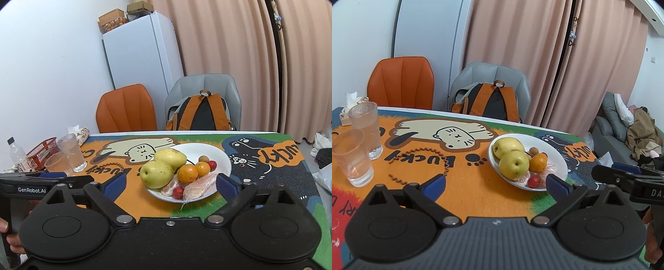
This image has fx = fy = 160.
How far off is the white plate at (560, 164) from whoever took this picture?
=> 38.4 cm
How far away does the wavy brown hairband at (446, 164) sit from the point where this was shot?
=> 34.4 cm
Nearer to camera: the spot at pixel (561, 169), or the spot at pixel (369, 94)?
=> The spot at pixel (561, 169)
